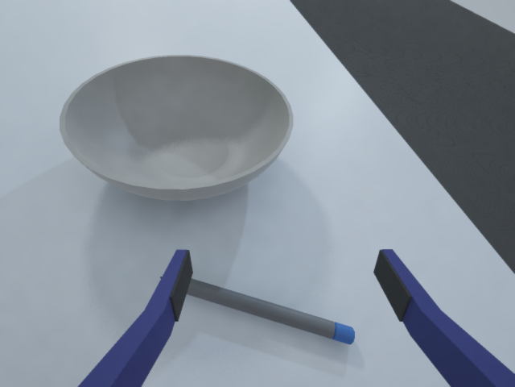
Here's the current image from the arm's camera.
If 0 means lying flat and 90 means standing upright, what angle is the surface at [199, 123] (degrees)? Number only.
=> 6
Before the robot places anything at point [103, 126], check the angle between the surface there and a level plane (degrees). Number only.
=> 52
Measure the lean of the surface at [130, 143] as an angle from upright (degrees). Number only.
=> 58
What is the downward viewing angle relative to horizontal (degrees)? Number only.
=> 51
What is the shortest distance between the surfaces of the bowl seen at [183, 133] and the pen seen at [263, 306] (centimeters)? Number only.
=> 4.6
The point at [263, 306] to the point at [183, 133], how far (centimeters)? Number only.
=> 16.6
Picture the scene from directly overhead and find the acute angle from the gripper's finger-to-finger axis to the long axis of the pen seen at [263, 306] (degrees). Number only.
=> 14
